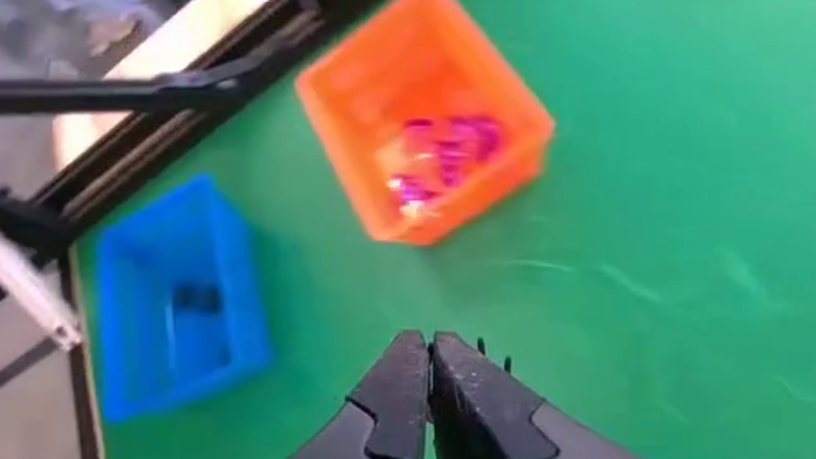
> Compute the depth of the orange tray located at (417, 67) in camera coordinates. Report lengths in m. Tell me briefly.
The depth of the orange tray located at (417, 67) is 0.395 m.
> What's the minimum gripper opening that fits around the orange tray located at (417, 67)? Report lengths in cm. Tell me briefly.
The physical width of the orange tray located at (417, 67) comes out to 11.7 cm.
